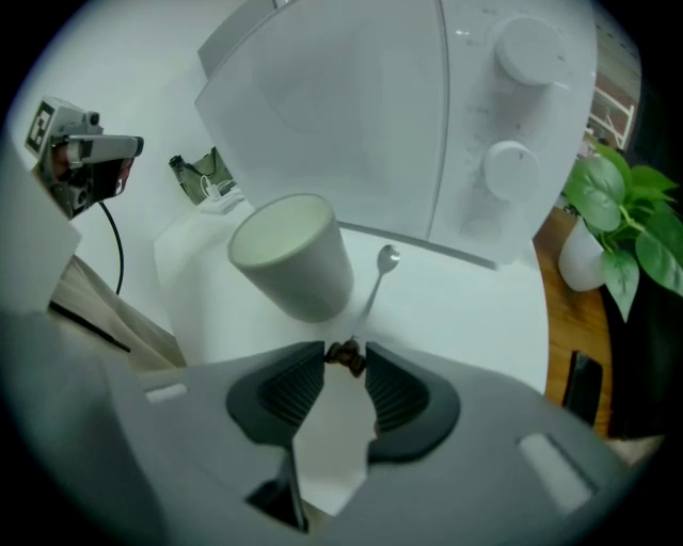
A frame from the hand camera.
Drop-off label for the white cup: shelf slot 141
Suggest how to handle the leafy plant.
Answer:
Gently, without bending the leaves.
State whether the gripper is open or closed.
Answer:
Mostly closed, around an object.
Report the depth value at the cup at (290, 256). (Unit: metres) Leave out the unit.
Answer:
0.087
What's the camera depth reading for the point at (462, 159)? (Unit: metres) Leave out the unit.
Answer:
0.086
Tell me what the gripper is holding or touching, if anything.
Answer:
The gripper is holding the dark brown end of a small silver spoon.
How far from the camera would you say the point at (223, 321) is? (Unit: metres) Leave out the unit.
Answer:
0.167
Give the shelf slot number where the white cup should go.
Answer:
The white cup should go in shelf slot 141.
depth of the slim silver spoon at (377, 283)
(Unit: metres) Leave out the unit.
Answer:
0.164
